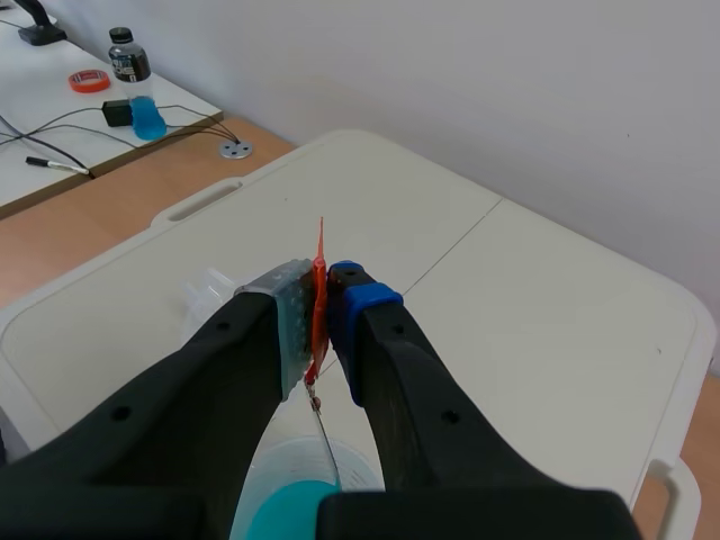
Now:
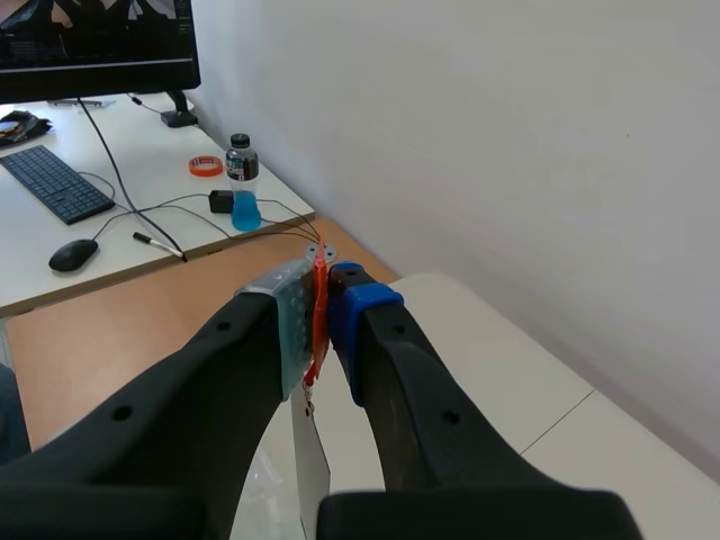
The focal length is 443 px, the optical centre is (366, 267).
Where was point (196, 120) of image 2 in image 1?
[64, 35]
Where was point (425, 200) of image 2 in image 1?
[330, 69]
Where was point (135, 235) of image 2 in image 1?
[28, 160]
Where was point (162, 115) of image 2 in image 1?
[21, 31]
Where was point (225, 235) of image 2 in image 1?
[131, 146]
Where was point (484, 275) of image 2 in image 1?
[397, 133]
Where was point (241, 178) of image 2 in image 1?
[132, 79]
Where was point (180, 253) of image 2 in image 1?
[86, 170]
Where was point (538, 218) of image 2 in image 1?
[437, 60]
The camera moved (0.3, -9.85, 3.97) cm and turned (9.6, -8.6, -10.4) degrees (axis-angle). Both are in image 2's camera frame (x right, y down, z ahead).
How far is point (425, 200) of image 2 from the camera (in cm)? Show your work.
Same point in image 1: (330, 69)
Lens distortion: small
With the camera's turn undone = (330, 69) rotated by (-9.6, 8.6, 10.4) degrees = (425, 154)
Shift in y = 154 − 200 = -46 px
Pixels from centre = 154 − 267 = -113 px
Depth = (focal length × move down − pixels from centre × move ahead) ÷ shift = (443 × (-9.85) − (-113) × 3.97) ÷ (-46) = (-4363.55 − (-448.61)) ÷ (-46) = -3914.94 ÷ (-46) = 85.1 cm
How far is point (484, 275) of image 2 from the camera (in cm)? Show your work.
Same point in image 1: (397, 133)
Lens distortion: small
With the camera's turn undone = (397, 133) rotated by (-9.6, 8.6, 10.4) degrees = (480, 222)
Shift in y = 222 − 275 = -53 px
Pixels from centre = 222 − 267 = -45 px
Depth = (focal length × move down − pixels from centre × move ahead) ÷ shift = (443 × (-9.85) − (-45) × 3.97) ÷ (-53) = (-4363.55 − (-178.65)) ÷ (-53) = -4184.9 ÷ (-53) = 79.0 cm
